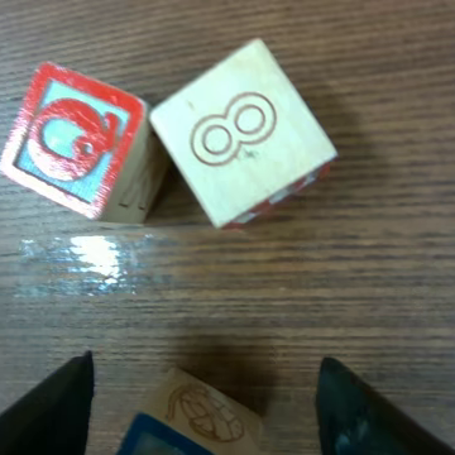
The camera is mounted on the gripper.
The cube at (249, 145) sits 2 in from the gripper's fingertips.
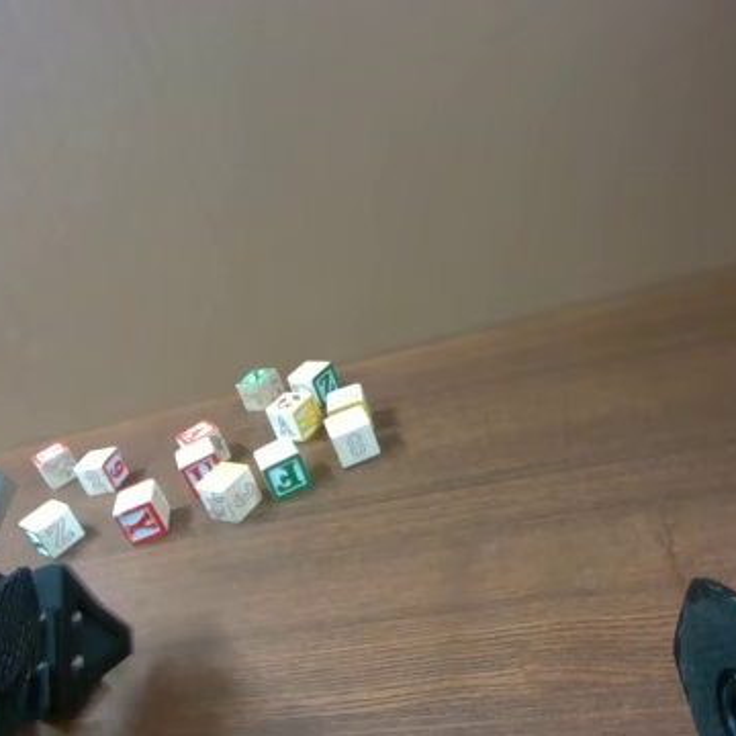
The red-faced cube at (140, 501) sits 16 in from the gripper's fingertips.
